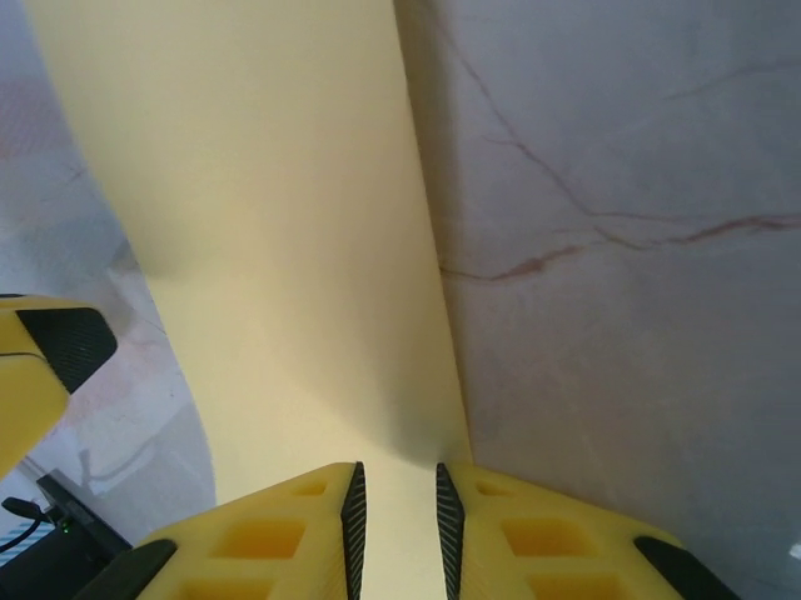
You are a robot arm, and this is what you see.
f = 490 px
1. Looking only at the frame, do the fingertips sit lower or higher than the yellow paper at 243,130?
lower
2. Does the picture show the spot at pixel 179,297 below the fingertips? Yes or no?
no
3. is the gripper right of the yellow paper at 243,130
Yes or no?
yes
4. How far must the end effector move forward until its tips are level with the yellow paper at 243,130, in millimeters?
19
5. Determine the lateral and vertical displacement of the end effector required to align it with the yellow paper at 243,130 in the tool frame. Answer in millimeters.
left 27 and up 62
